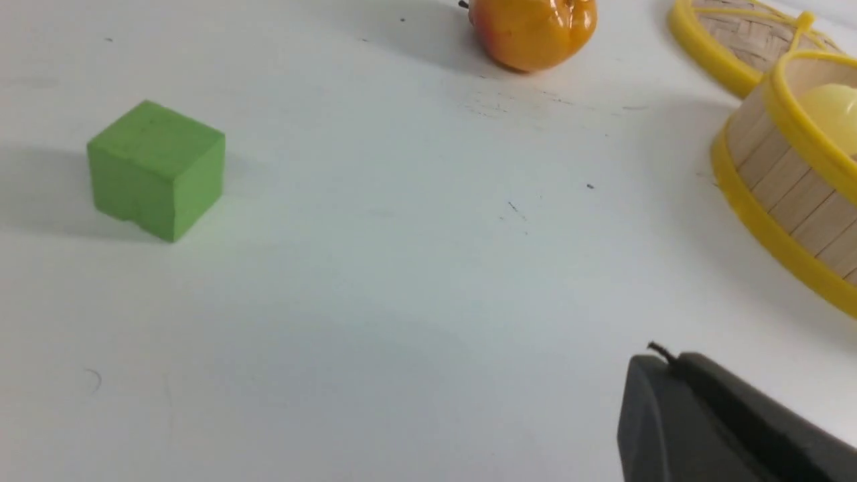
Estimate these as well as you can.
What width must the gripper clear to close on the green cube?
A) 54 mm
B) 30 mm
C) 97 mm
A

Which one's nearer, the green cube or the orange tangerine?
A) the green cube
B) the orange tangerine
A

